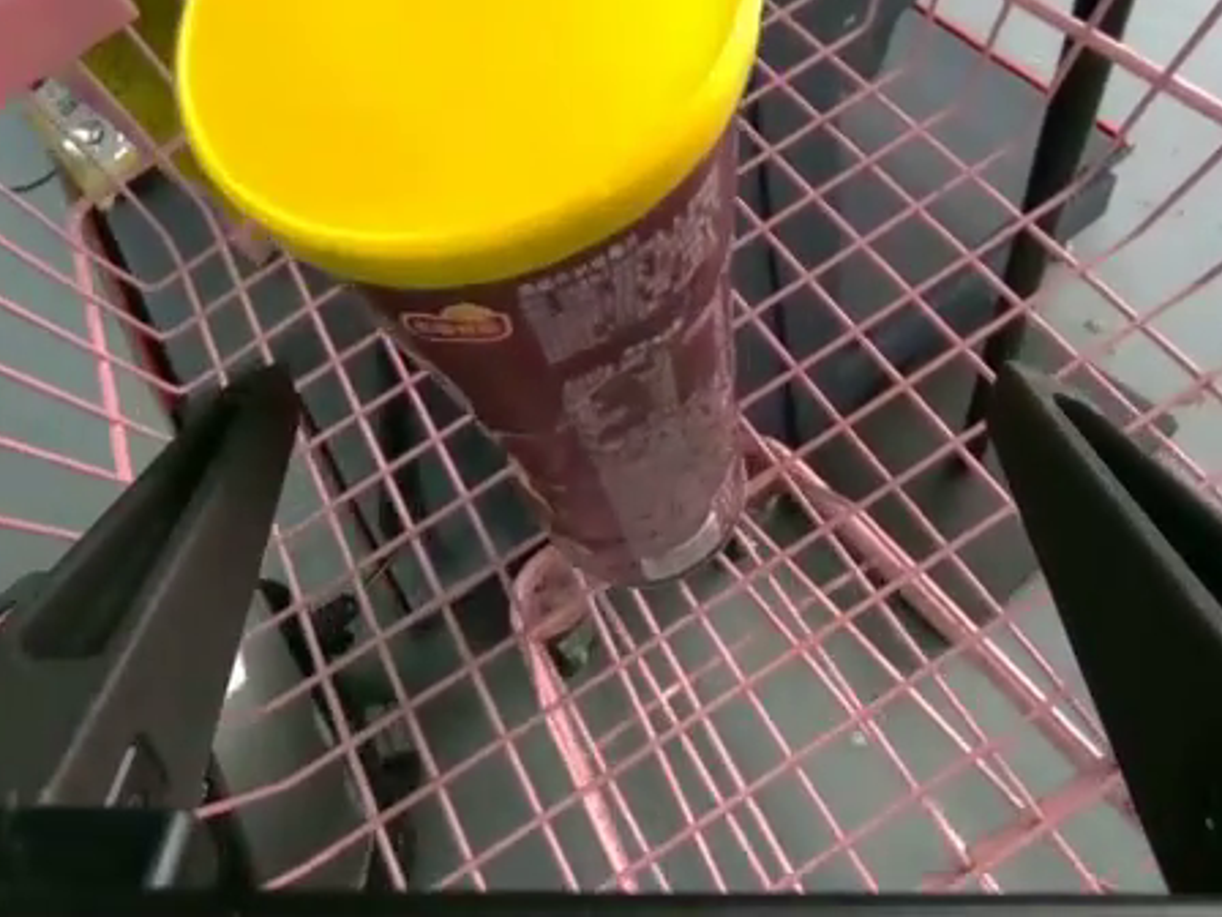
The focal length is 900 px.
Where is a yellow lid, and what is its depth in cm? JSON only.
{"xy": [459, 94], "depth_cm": 11.0}
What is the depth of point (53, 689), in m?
0.077
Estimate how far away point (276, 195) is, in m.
0.109
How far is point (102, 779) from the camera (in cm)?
7.5
